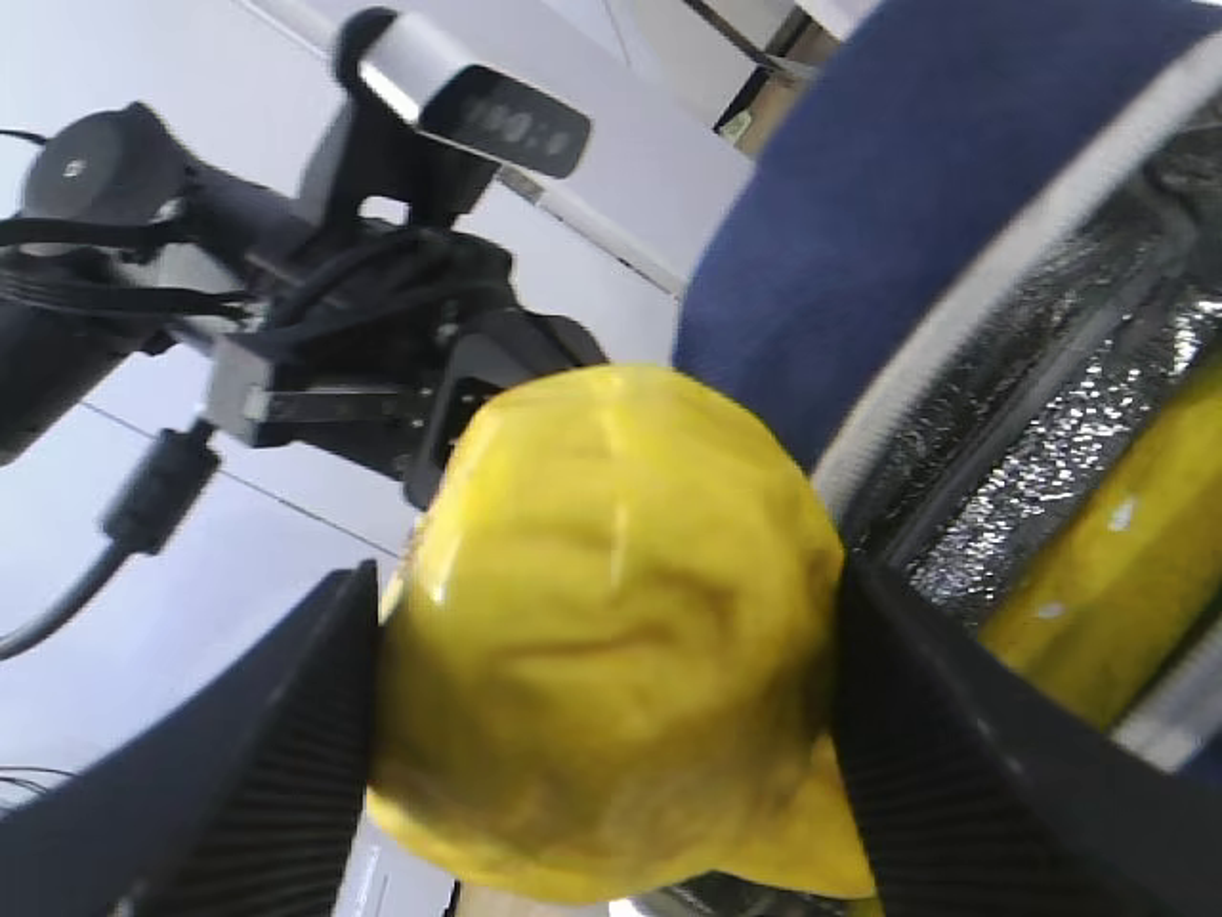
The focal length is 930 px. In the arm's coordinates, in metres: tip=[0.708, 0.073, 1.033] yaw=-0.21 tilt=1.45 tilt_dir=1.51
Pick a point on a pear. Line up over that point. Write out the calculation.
Pear: at (611, 765)
Spot straight below the gripper: (606, 620)
Error right in the image ≈ 0.002 m
Error up in the image ≈ -0.023 m
Image right, in the arm's axes = (cos(yaw), sin(yaw)) = (cos(-0.21), sin(-0.21)) = (0.978, -0.208)
Image up, in the arm's axes = (-sin(yaw), cos(yaw)) = (0.208, 0.978)
Move = error right × image right + error up × image up = 0.002 × (0.978, -0.208) + (-0.023) × (0.208, 0.978) = (-0.003, -0.023) m
Target = tip + move = (0.708, 0.073) + (-0.003, -0.023) = (0.705, 0.050) m
Distance to move = √((-0.003)² + (-0.023)²) = 0.023 m
Lined up before the move (within 0.02 m)? 0.023 ≥ 0.02, so no
